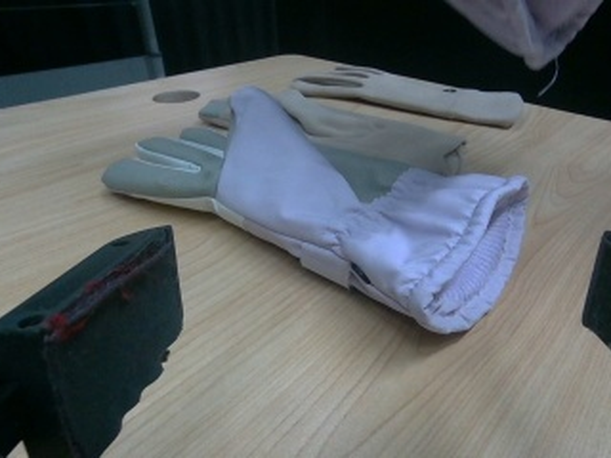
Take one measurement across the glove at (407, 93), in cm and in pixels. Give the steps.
Actual size ≈ 23.2 cm
Endpoints: (305, 76), (520, 112)
Size in pixels = √((520 - 305)² + (112 - 76)²) = 218 px
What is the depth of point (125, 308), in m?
0.071
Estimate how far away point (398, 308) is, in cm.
17.2
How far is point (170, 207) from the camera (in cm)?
25.6
